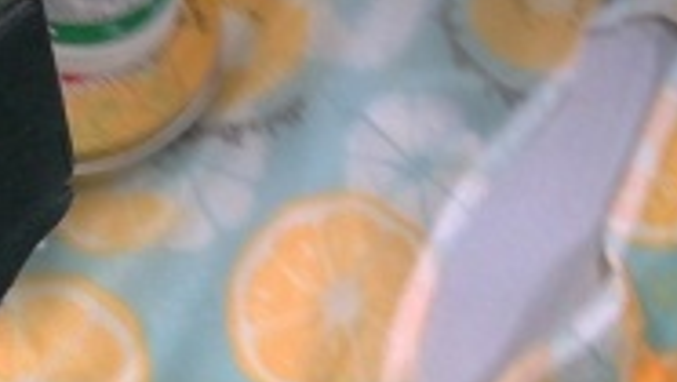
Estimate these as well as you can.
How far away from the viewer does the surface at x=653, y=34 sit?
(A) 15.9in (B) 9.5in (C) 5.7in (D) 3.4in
(B)
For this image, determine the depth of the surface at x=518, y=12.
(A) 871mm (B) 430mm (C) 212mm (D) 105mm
(C)
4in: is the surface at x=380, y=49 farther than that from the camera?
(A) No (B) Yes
(B)
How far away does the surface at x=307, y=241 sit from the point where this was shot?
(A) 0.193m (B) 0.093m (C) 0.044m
(A)
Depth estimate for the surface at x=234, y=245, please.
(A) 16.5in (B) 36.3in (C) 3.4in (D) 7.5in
(D)
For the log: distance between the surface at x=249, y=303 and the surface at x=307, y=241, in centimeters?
2.0cm.
